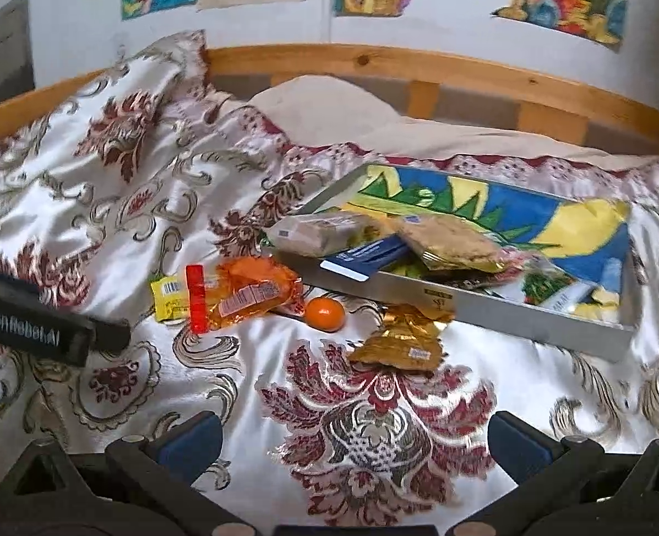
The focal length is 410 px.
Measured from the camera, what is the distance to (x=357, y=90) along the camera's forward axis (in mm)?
656

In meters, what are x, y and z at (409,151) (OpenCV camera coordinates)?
(0.119, -0.179, 0.600)

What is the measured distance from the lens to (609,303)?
314 mm

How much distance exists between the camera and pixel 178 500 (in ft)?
0.198

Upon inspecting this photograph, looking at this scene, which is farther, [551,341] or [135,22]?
[135,22]

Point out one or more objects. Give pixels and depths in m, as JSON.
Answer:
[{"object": "wooden bed rail", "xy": [406, 65], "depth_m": 0.633}, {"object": "satin bedspread", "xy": [378, 432], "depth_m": 0.254}, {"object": "small orange fruit", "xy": [326, 313], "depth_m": 0.340}, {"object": "gold foil packet", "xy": [403, 344], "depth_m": 0.283}, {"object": "yellow packet", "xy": [167, 292], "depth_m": 0.353}, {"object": "shallow grey tray", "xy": [516, 316], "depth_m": 0.297}]

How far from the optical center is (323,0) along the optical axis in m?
0.668

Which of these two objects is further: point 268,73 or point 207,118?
point 268,73

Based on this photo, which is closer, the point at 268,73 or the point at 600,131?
the point at 600,131

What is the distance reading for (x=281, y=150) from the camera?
2.060 feet

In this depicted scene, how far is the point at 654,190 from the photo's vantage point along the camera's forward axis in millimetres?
429

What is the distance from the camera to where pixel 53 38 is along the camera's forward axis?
89.4 cm

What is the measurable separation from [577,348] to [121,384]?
34.6 centimetres

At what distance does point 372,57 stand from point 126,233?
49.4 centimetres

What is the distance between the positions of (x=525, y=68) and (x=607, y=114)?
0.517 feet

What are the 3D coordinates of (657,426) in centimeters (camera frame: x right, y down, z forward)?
(24.7, 11.2, 21.9)

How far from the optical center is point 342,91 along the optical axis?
0.656 metres

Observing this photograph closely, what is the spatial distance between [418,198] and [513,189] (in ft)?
0.419
